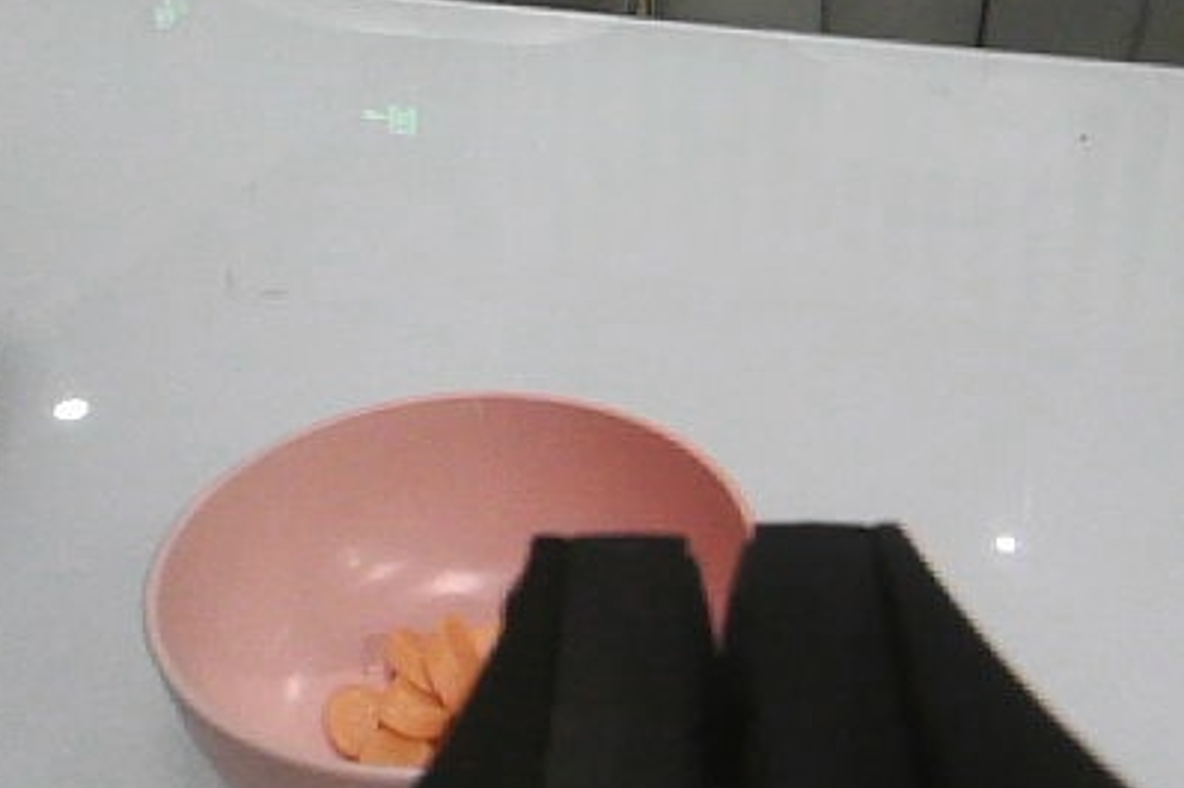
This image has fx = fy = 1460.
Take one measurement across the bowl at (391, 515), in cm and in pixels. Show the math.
Actual size: about 13.4 cm
Edge pixels: (189, 728), (658, 429)
Size in the image = sqrt((658 - 189)^2 + (728 - 429)^2) = 556 px
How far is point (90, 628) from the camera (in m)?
0.391
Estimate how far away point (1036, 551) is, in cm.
43.2
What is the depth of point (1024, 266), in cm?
60.5
